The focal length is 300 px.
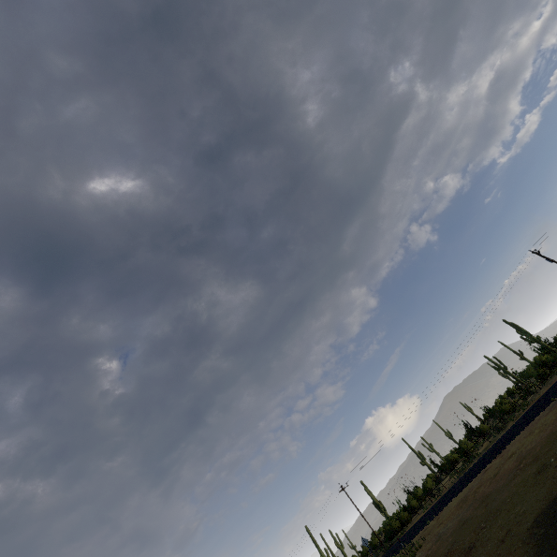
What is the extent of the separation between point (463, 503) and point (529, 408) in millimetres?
12992

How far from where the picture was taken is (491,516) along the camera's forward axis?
13.5 metres

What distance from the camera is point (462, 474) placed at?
31.7m

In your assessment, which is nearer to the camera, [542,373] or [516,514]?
[516,514]

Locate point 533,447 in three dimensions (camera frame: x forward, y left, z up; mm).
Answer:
(15946, -13488, -8935)

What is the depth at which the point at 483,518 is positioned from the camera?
14253 mm

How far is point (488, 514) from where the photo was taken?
46.0ft

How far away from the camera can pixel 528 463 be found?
1454cm

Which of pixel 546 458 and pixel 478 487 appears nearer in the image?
pixel 546 458

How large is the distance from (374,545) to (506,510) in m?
49.5

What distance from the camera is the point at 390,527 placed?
36.4 metres

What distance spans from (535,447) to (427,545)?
383 inches

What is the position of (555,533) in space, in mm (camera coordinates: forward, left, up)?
(7986, -7334, -6717)

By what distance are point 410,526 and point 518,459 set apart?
88.4 ft

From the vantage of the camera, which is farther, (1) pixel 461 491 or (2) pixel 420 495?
(2) pixel 420 495

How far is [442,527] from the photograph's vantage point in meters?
19.6

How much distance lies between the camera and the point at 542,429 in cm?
1718

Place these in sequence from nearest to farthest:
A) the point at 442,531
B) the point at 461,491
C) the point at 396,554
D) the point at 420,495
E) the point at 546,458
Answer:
the point at 546,458
the point at 442,531
the point at 461,491
the point at 396,554
the point at 420,495

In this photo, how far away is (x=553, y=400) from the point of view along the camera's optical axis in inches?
767

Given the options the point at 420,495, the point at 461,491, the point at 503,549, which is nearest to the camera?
the point at 503,549

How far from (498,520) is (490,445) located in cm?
2341

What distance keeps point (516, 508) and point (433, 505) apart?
24886 millimetres

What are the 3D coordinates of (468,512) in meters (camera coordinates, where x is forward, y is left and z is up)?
(17.09, -10.79, -13.23)
